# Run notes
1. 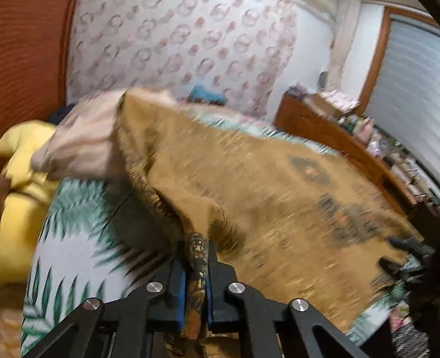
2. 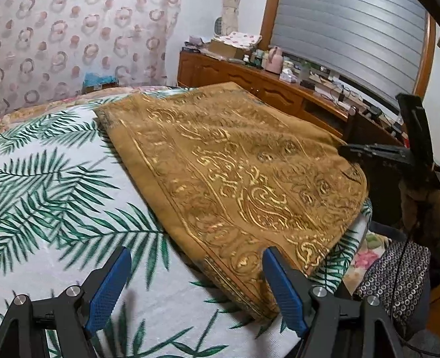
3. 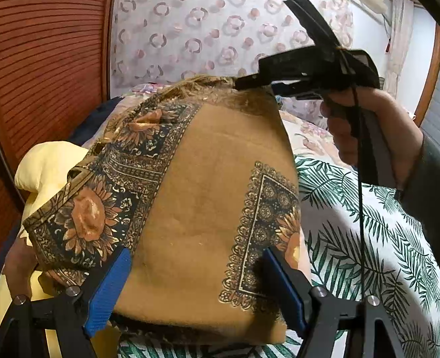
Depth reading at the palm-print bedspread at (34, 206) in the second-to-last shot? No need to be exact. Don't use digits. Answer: fourteen centimetres
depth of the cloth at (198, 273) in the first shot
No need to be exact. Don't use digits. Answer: eight centimetres
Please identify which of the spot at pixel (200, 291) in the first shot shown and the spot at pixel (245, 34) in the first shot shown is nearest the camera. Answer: the spot at pixel (200, 291) in the first shot shown
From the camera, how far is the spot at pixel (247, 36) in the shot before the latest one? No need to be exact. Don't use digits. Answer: one hundred sixty-six centimetres
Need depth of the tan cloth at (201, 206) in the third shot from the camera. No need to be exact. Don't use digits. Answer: twelve centimetres
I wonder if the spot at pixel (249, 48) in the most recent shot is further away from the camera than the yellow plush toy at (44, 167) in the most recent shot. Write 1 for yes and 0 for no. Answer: 1
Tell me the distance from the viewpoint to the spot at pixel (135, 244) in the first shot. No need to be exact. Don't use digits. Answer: fifteen centimetres
